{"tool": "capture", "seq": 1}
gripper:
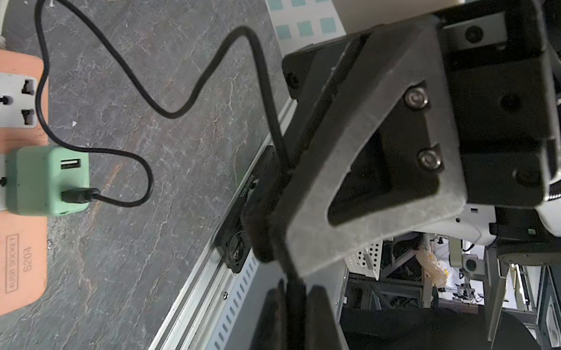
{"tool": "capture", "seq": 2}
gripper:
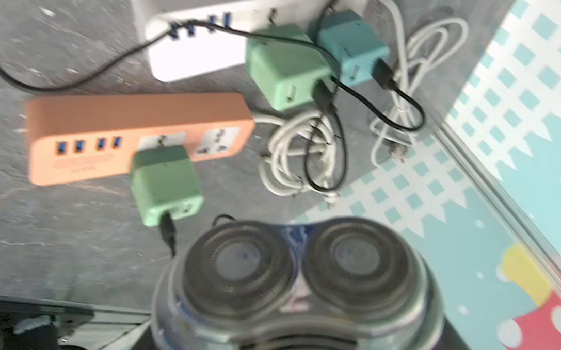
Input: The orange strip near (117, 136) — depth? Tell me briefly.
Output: Roughly 23.4 cm from the viewpoint.
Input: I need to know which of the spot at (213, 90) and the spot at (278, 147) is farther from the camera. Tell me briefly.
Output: The spot at (278, 147), by depth.
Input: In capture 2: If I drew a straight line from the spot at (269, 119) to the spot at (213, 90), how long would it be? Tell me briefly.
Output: About 8.6 cm.
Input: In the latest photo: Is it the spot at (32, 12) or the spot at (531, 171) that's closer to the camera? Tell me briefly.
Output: I'd say the spot at (32, 12).
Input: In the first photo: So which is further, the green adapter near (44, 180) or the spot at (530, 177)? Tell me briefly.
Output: It would be the green adapter near (44, 180).
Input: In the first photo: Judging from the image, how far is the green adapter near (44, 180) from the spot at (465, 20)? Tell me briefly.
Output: About 23.7 cm apart.
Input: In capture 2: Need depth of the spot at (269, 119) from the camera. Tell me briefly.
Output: Roughly 36.1 cm from the viewpoint.
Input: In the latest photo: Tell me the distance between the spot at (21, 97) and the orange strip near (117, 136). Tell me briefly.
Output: Looks like 5.6 cm.
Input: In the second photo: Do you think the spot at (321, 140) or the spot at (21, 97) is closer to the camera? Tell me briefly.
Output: The spot at (21, 97) is nearer.
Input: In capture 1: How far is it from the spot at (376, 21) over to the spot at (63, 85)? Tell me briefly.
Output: Close to 27.2 cm.
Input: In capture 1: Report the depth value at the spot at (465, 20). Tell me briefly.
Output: Depth: 11.8 cm.
